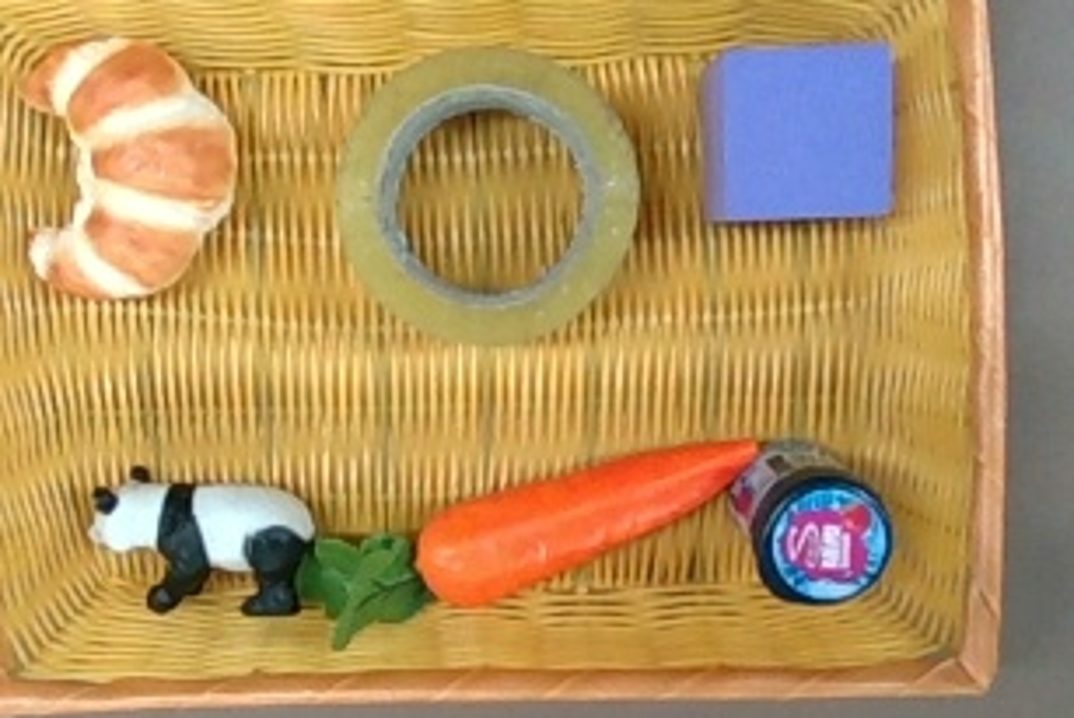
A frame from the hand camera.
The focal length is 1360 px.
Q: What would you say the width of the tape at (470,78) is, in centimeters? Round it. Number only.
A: 11
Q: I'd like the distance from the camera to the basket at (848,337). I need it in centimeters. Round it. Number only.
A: 55
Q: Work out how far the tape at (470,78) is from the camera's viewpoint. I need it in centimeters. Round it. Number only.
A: 49
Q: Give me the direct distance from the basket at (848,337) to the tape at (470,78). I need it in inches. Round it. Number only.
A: 7
